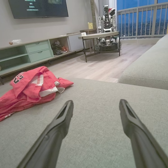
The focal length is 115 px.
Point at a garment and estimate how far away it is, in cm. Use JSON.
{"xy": [24, 95], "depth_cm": 34.7}
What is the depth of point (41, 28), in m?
2.288
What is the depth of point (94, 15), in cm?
314.0
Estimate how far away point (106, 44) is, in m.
2.937
